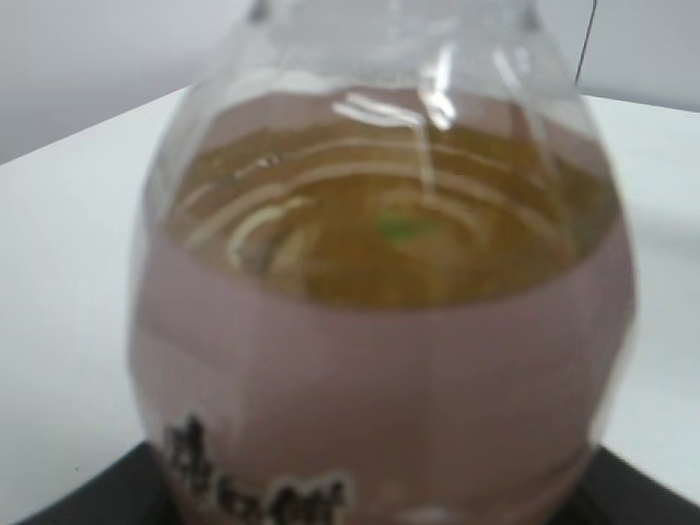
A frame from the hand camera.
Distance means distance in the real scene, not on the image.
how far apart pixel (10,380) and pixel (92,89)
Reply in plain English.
About 34.3 cm, straight-line.
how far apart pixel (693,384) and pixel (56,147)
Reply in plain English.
About 38.1 cm, straight-line.
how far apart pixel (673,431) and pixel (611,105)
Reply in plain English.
About 32.5 cm, straight-line.
